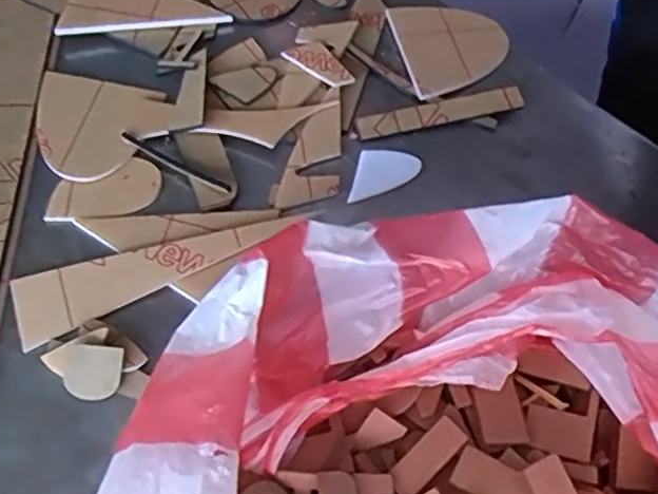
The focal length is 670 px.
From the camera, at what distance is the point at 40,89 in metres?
0.42

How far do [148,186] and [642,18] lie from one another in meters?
0.43

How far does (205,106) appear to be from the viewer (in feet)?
1.36

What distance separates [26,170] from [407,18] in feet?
0.91

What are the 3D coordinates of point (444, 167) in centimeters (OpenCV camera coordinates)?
(7.1, -5.0, 42.3)

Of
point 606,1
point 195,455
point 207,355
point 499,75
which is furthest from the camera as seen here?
point 606,1

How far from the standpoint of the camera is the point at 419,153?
424 mm

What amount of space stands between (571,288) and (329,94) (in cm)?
20.7

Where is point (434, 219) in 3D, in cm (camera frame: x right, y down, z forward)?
(5.0, -1.4, 32.5)

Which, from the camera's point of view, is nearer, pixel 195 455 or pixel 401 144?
pixel 195 455

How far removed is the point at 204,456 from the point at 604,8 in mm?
1238

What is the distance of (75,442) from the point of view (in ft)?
1.09

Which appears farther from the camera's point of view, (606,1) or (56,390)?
(606,1)

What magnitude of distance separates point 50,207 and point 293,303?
0.17m

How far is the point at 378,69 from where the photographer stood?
45.1 centimetres

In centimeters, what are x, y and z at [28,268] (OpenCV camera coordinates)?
(-16.8, 1.2, 36.9)

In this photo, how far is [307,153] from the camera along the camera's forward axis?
417 mm

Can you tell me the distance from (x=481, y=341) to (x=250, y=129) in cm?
20.1

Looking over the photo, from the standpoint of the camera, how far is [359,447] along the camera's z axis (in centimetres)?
32.5

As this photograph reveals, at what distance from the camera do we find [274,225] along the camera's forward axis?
0.38 m

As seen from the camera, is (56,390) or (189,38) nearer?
(56,390)

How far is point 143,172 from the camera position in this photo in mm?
403

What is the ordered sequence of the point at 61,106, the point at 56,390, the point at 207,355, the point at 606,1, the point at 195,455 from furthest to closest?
the point at 606,1 → the point at 61,106 → the point at 56,390 → the point at 207,355 → the point at 195,455
